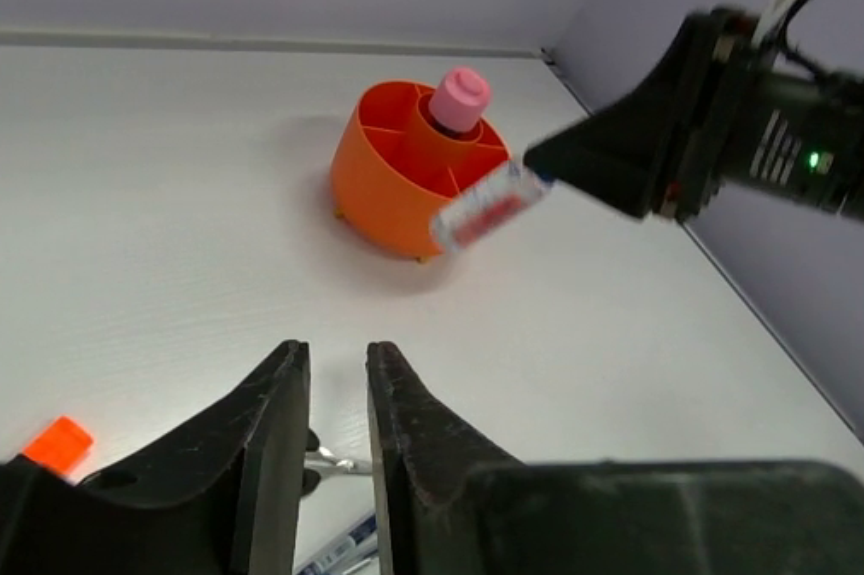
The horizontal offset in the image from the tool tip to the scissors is 2.2 cm to the left.
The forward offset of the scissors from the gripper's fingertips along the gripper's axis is 10.9 cm.
